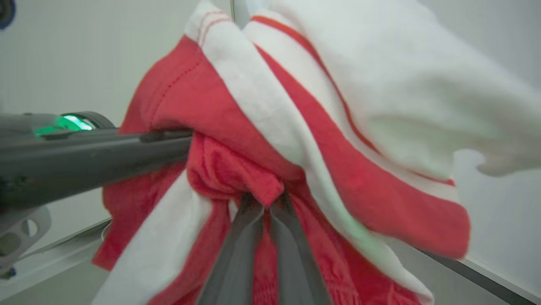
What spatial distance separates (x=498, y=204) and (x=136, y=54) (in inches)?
35.91

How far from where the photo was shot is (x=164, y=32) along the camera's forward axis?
1.663 ft

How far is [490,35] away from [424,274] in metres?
0.557

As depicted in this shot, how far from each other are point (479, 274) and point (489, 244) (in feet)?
0.334

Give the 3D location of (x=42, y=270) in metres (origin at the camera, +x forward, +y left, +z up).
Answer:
(0.484, 0.574, -0.258)

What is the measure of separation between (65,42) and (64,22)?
39mm

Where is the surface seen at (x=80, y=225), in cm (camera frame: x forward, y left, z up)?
(51.3, 48.5, -14.8)

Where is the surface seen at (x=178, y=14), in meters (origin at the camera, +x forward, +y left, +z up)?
(0.511, 0.231, 0.390)

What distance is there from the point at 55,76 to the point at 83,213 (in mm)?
324

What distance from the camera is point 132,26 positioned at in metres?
0.467

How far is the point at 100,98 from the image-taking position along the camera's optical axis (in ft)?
1.552

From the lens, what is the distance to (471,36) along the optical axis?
1.224ft

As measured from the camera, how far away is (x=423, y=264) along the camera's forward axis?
55.4 centimetres

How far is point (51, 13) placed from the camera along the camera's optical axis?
379mm

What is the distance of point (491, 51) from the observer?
0.357 meters

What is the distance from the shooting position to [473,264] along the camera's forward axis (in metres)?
0.514

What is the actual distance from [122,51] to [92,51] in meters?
0.060

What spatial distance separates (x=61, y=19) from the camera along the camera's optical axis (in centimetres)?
39.1
